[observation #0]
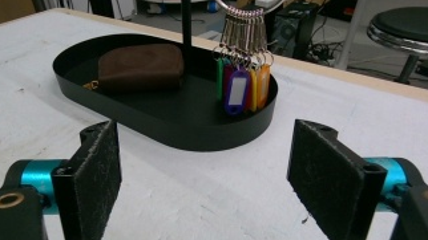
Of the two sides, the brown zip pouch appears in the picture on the left.
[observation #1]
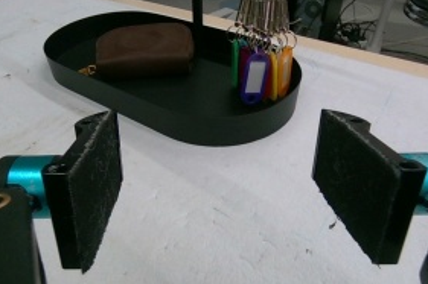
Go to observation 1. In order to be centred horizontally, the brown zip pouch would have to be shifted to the right.
